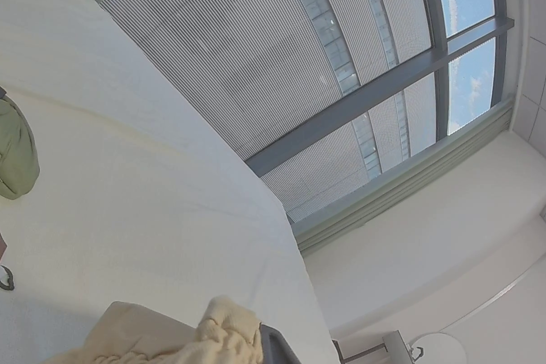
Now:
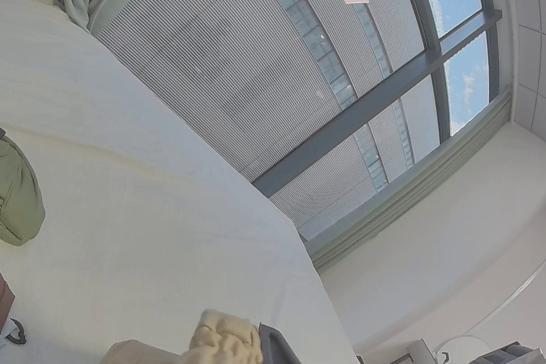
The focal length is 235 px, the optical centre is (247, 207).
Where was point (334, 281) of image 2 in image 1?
[317, 265]
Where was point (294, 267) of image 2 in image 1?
[278, 246]
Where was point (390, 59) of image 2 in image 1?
[398, 52]
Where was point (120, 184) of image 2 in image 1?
[114, 149]
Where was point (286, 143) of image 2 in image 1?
[283, 124]
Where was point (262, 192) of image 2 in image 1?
[254, 171]
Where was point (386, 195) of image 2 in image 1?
[377, 186]
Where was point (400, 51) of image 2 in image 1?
[408, 46]
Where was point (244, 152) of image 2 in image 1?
[240, 129]
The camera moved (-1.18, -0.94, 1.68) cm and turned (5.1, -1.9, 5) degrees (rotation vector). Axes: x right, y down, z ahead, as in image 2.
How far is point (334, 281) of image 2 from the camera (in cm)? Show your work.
Match in image 1: (317, 265)
Lens distortion: small
Corrected for the turn = (317, 265) rotated by (-5.1, 1.9, -5) degrees = (333, 282)
Parallax in x = 333 − 334 = -1 px, too small to triangulate
Depth by eye ≈ 201.1 cm
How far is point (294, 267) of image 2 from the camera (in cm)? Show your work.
Match in image 1: (278, 246)
Lens distortion: small
Corrected for the turn = (278, 246) rotated by (-5.1, 1.9, -5) degrees = (291, 265)
Parallax in x = 291 − 294 = -3 px, too small to triangulate
Depth by eye ≈ 102.8 cm
